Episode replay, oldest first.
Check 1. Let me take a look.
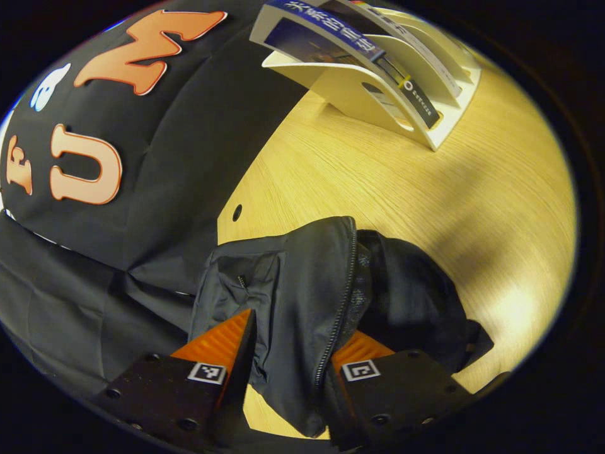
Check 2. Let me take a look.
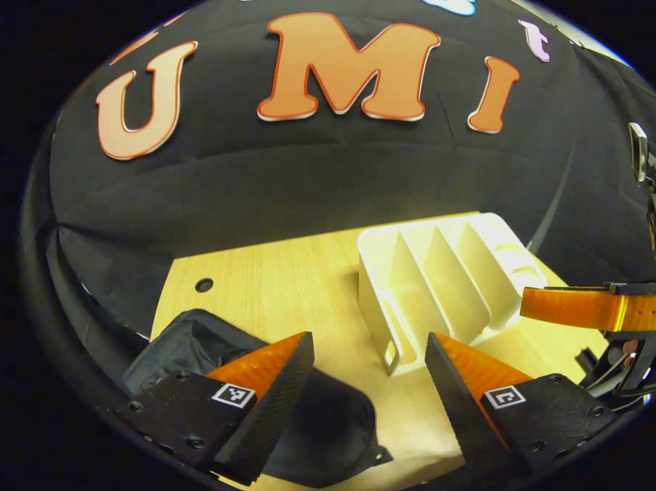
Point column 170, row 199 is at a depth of 0.503 meters.
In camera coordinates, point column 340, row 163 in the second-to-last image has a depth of 0.303 meters.
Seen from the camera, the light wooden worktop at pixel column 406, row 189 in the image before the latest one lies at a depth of 0.208 meters.
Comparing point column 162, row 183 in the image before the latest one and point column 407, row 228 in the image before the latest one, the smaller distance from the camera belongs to point column 407, row 228 in the image before the latest one.
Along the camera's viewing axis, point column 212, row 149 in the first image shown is 0.514 meters out.
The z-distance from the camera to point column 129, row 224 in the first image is 0.556 meters.
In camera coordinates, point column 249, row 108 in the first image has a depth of 0.465 meters.
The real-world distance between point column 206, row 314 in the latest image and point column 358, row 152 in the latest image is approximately 0.534 meters.
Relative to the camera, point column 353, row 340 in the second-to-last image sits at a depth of 0.094 meters.
